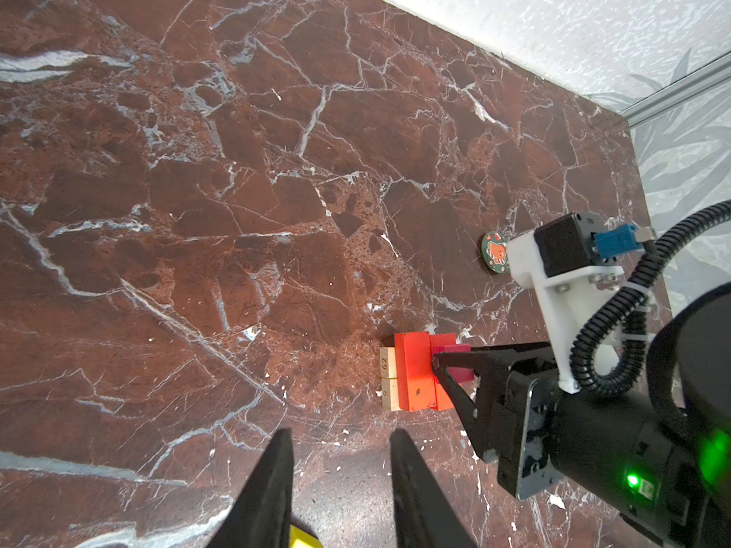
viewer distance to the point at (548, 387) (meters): 0.175
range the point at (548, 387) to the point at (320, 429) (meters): 0.164
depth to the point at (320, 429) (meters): 0.245
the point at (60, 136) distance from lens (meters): 0.194
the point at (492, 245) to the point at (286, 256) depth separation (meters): 0.118
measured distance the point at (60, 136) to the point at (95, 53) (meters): 0.068
